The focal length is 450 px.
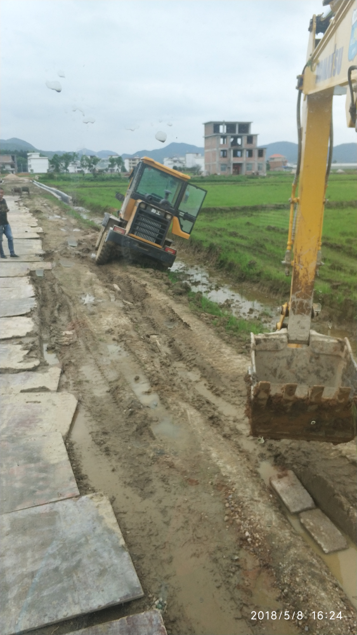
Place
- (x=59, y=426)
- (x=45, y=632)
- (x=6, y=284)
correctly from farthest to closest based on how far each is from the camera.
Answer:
(x=6, y=284), (x=59, y=426), (x=45, y=632)

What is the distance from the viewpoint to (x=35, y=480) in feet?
11.7

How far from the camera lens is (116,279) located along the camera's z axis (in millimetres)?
10203

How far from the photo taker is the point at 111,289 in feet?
31.3

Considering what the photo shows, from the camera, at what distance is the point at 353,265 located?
10094mm

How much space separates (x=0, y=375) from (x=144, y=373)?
1721mm

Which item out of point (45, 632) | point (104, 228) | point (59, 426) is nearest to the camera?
point (45, 632)

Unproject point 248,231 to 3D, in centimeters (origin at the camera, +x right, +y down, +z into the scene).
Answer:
(230, -284, 1474)

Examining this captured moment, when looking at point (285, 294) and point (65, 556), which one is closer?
point (65, 556)

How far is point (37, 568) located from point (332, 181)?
32.3 metres

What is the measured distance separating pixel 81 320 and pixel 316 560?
5.46m

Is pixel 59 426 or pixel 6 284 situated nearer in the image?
pixel 59 426

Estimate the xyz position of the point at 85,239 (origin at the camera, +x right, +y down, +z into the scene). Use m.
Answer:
(-3.14, -2.62, 15.05)

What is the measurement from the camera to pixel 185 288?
371 inches

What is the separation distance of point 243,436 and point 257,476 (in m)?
0.63

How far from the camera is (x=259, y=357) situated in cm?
405

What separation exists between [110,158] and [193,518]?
52.7 metres

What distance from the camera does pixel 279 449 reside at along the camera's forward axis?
4184 millimetres

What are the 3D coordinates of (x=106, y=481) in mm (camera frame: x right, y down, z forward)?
(-605, 1372, 3738)

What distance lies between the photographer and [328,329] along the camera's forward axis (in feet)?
24.4

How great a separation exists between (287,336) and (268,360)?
0.30 metres

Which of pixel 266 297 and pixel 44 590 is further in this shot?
pixel 266 297

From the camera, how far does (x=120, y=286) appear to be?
9750 mm
